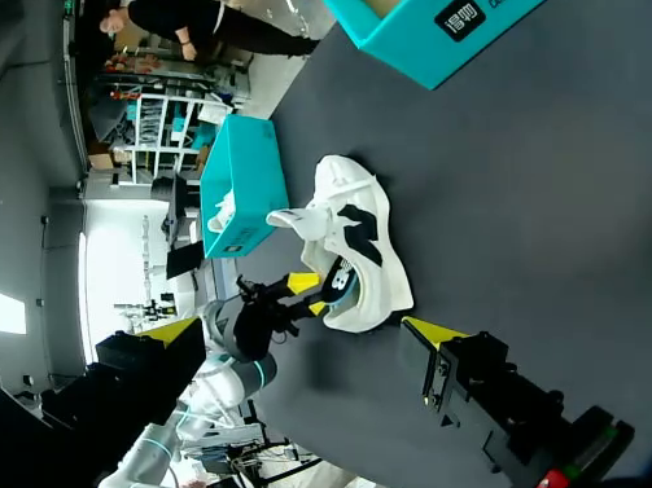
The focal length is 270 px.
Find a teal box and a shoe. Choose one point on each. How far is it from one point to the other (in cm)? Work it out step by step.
Teal box: pixel (244, 162), depth ~ 64.0 cm
Shoe: pixel (341, 227), depth ~ 37.4 cm
Difference in the image plane ~ 24.8 cm
Depth difference = 64.0 - 37.4 = 26.6 cm
Straight-line distance = sqrt(difference in the image plane**2 + depth difference**2) = sqrt(24.8**2 + 26.6**2) = 36.4 cm
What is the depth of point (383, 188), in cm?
41.0
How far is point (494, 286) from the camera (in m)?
0.253
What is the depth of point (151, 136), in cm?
343.9
